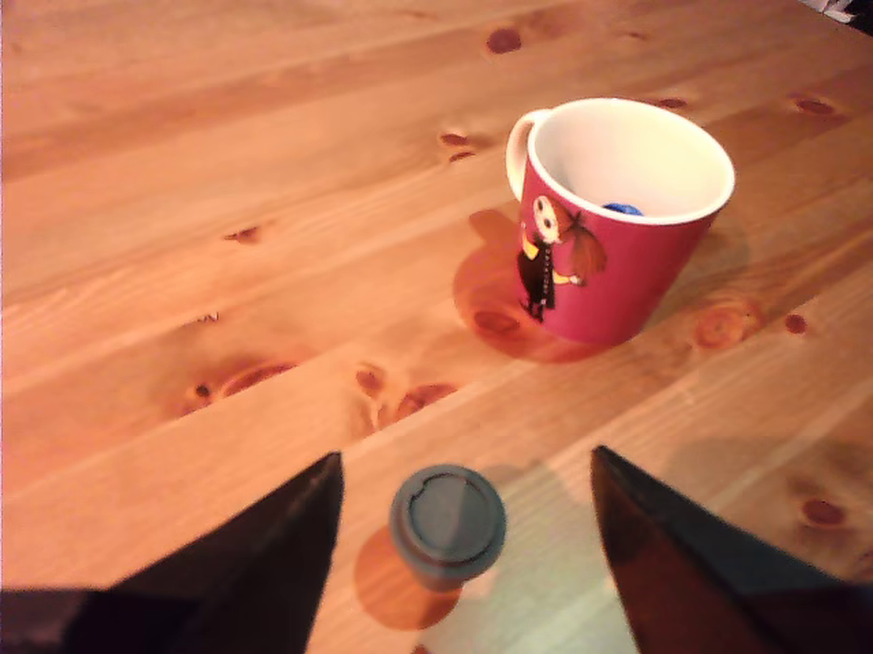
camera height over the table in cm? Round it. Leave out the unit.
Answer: 22
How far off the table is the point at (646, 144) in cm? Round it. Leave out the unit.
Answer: 7
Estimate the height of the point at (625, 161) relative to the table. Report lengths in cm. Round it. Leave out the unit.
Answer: 6
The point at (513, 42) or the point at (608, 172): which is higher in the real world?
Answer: point at (608, 172)
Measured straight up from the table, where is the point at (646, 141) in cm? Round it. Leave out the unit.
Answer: 7
